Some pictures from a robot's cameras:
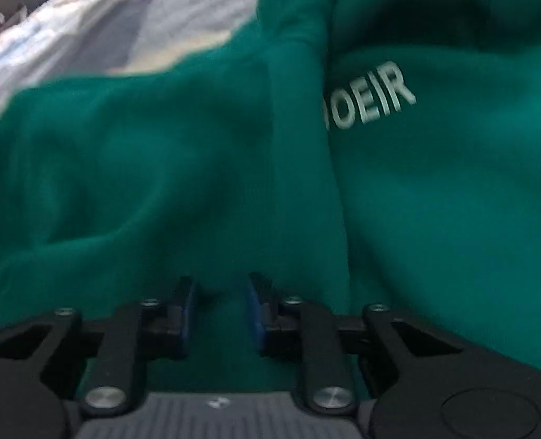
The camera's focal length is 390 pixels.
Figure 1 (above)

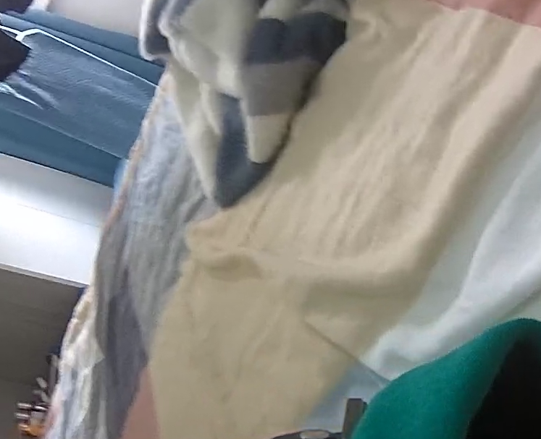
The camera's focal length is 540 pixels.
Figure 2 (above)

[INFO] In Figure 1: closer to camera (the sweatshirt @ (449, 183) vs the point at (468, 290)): point at (468, 290)
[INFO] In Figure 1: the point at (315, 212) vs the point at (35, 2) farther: point at (35, 2)
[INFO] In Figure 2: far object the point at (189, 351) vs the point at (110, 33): point at (110, 33)
